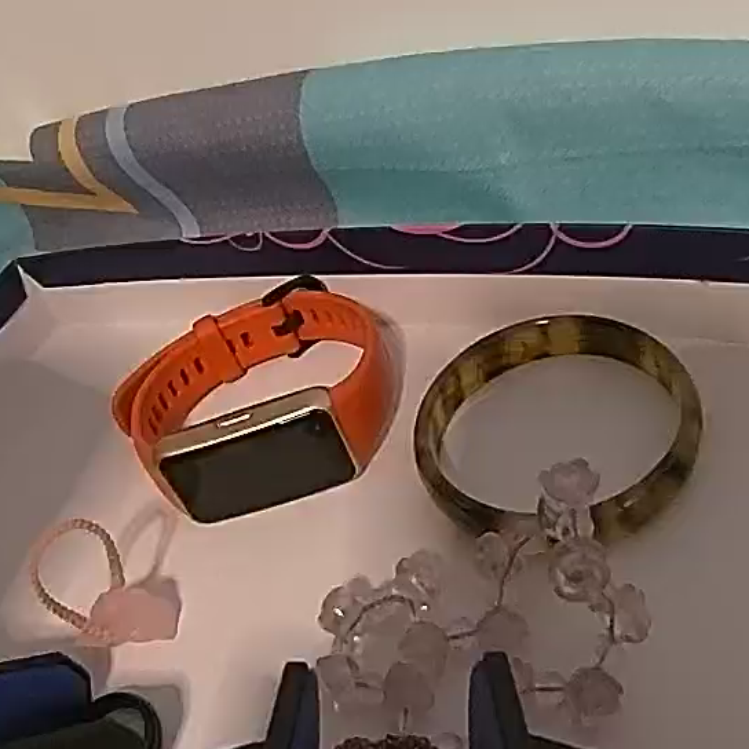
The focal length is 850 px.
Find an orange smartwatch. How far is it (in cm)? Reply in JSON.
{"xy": [300, 442], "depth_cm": 18.1}
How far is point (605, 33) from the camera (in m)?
0.215
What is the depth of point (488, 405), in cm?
19.3
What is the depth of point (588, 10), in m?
0.212
